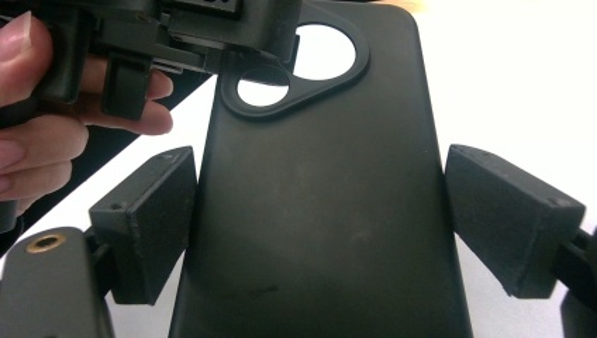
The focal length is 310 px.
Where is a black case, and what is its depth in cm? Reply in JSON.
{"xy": [321, 258], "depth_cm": 7.7}
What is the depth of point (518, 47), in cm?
25.1
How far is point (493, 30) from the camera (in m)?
0.28
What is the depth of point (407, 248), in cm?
7.8
